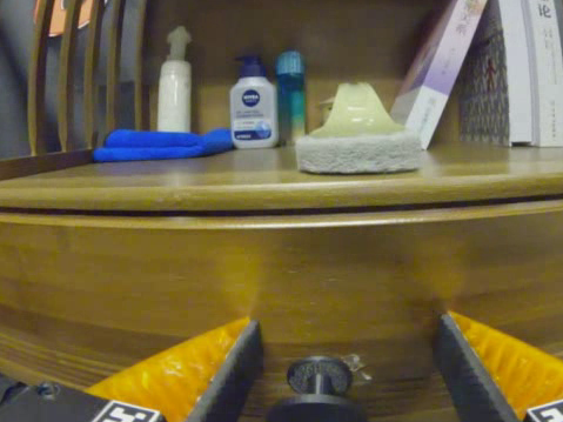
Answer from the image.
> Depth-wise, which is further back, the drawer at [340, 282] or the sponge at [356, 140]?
the sponge
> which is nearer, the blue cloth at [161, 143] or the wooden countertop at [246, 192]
the wooden countertop
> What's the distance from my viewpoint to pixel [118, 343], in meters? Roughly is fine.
0.17 meters
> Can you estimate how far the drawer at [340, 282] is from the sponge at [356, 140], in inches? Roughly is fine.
3 inches
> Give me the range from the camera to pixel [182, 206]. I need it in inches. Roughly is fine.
7 inches
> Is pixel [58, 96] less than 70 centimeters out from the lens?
yes
